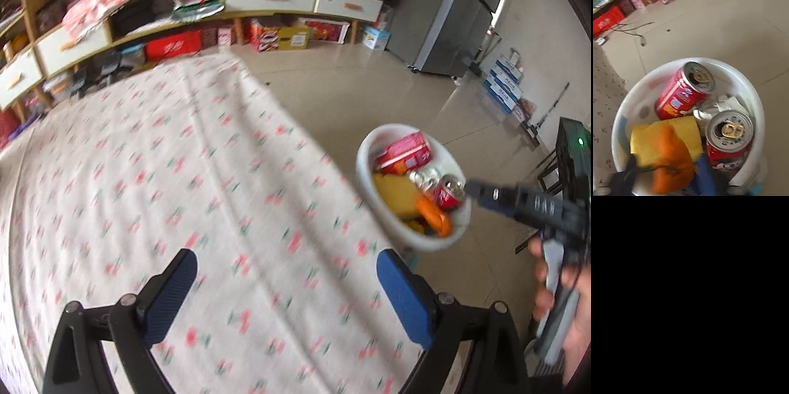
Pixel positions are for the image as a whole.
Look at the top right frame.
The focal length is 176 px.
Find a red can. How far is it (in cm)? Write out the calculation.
Position in the image: (686, 91)
Opposite edges: (669, 80), (696, 106)
Span in the image = sqrt((696 - 669)^2 + (106 - 80)^2) = 37 px
Actual span: about 4.5 cm
Distance = focal length * actual span / span in the image = 176 * 4.5 / 37 = 21.4 cm
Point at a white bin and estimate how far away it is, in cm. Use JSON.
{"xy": [751, 96], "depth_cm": 16.8}
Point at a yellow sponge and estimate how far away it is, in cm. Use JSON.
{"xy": [650, 138], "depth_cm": 21.6}
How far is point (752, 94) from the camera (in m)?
0.168
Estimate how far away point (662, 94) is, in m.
0.234
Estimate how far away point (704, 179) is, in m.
0.091
